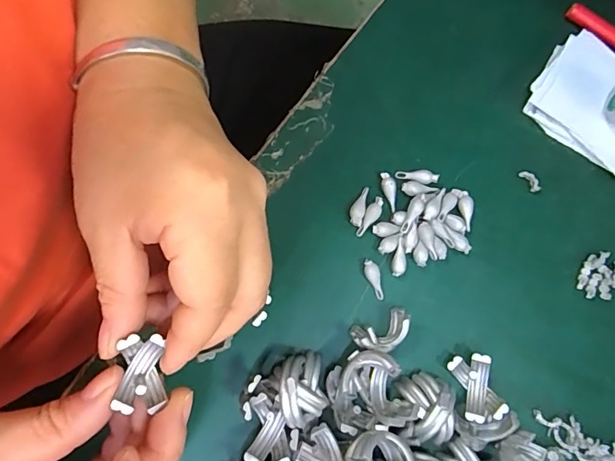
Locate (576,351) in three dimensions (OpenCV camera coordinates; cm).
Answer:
(14.2, 6.4, 23.4)

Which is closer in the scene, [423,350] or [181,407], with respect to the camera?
[181,407]

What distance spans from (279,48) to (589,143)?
13.04 inches

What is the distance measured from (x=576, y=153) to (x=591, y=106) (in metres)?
0.026

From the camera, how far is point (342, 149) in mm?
250

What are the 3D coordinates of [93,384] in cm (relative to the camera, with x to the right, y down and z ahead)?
(-8.2, 5.9, 17.1)

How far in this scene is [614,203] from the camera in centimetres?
24.8

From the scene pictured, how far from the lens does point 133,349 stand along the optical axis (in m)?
0.182

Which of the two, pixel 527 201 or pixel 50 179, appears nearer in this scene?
pixel 50 179

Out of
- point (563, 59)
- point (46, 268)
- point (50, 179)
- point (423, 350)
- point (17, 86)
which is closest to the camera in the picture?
point (17, 86)

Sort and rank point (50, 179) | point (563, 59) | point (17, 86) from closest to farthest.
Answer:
point (17, 86) → point (50, 179) → point (563, 59)

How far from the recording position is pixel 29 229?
189mm

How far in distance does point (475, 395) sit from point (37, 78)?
23.3cm

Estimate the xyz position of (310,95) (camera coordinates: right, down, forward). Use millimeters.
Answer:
(1, -77, 255)

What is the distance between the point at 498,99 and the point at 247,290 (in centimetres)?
19.0

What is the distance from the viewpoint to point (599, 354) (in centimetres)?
23.5

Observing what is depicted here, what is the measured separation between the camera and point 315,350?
0.227 meters

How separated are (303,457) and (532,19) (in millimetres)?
279

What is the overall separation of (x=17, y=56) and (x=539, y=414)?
276 mm

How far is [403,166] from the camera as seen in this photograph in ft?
0.813

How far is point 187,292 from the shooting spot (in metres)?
0.153

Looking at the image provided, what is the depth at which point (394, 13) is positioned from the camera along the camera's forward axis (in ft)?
0.874

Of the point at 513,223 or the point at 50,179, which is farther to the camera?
the point at 513,223
